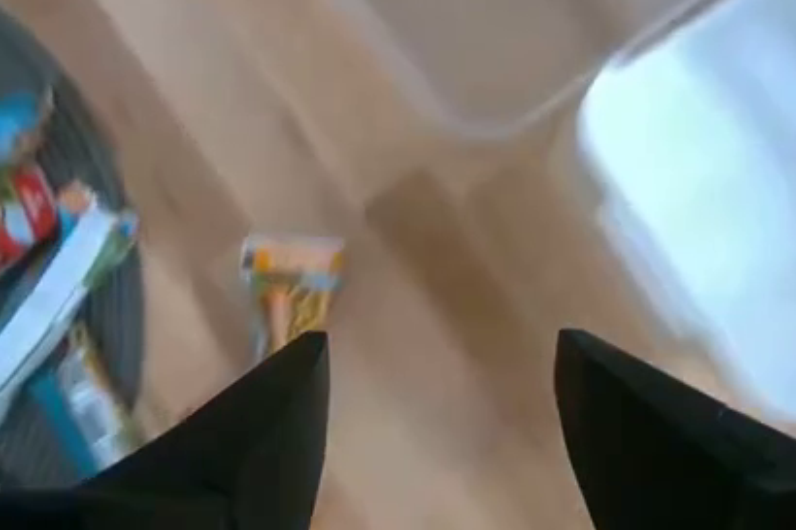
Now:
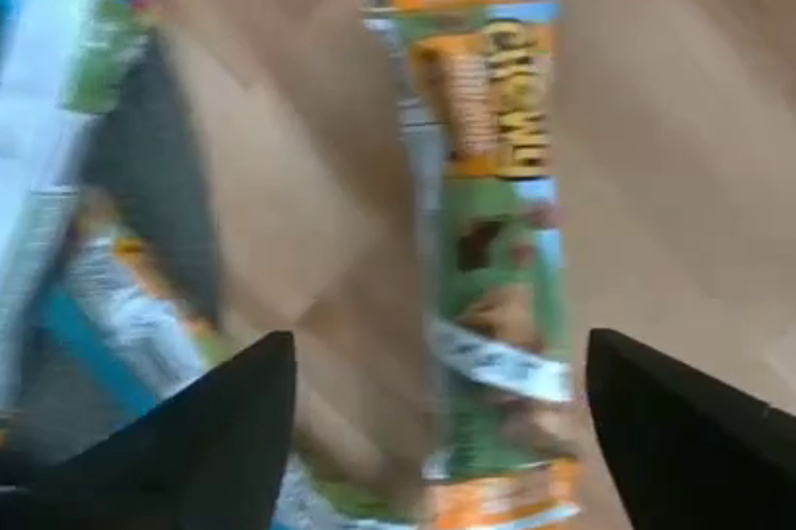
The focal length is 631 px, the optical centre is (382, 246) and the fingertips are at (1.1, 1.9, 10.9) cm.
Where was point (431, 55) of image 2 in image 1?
[265, 299]
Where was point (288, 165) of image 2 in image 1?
[191, 328]
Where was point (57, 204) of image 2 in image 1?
[59, 331]
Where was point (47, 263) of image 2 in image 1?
[43, 360]
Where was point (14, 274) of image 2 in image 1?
[25, 364]
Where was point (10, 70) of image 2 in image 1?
[56, 262]
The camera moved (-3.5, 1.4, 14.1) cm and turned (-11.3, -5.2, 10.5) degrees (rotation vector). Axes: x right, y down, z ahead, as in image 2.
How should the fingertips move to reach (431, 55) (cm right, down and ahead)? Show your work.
In image 1: (265, 299)
Lens distortion: small
Without the rotation = (265, 299) rotated by (11.3, 5.2, -10.5) degrees = (323, 190)
Disparity in y = 190 − 55 = 135 px
Pixels from centre = 190 − 246 = -56 px
Depth = (focal length × move down − pixels from centre × move ahead) / disparity = (631 × 1.4 − (-56) × 14.1) / 135 = (883.4 − (-789.6)) / 135 = 1673 / 135 = 12.4 cm
Right of the camera = (x − centre x) × depth / focal length = (431 − 382) × 12.4 / 631 = 1.0 cm
Down from the camera = (y − centre y) × depth / focal length = (55 − 246) × 12.4 / 631 = -3.8 cm
Offset = (right, down, depth) − fingertips = (1.0, -3.8, 12.4) − (1.1, 1.9, 10.9) = (-0.1, -5.7, 1.5) cm
Is that point where the fingertips would close? no
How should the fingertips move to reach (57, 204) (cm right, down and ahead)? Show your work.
In image 1: (59, 331)
Lens distortion: small
Without the rotation = (59, 331) rotated by (11.3, 5.2, -10.5) degrees = (141, 255)
Disparity in x = 141 − 57 = 84 px
Pixels from centre = 141 − 382 = -241 px
Depth = (focal length × move right − pixels from centre × move ahead) / disparity = (631 × (-3.5) − (-241) × 14.1) / 84 = (-2208.5 − (-3398.1)) / 84 = 1189.6 / 84 = 14.2 cm
Right of the camera = (x − centre x) × depth / focal length = (57 − 382) × 14.2 / 631 = -7.3 cm
Down from the camera = (y − centre y) × depth / focal length = (204 − 246) × 14.2 / 631 = -0.9 cm
Offset = (right, down, depth) − fingertips = (-7.3, -0.9, 14.2) − (1.1, 1.9, 10.9) = (-8.4, -2.8, 3.3) cm
Is that point where the fingertips would close? no
